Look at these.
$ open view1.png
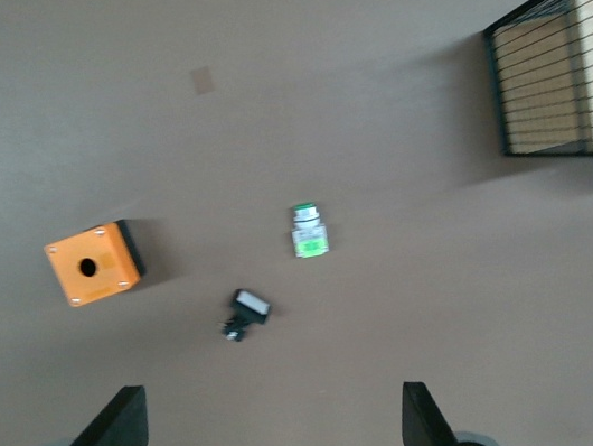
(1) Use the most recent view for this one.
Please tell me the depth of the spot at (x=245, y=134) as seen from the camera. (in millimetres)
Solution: 535
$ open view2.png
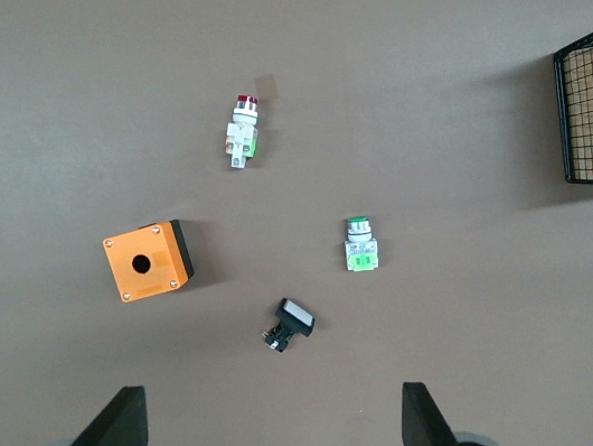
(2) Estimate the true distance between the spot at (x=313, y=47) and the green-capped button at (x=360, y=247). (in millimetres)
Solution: 246
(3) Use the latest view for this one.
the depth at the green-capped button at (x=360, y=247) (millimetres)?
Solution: 520
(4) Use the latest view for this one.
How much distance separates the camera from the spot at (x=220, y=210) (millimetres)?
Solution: 548
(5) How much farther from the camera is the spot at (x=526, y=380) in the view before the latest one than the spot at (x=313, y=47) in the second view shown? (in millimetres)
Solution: 79
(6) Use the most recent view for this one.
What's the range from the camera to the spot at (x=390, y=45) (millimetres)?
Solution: 516
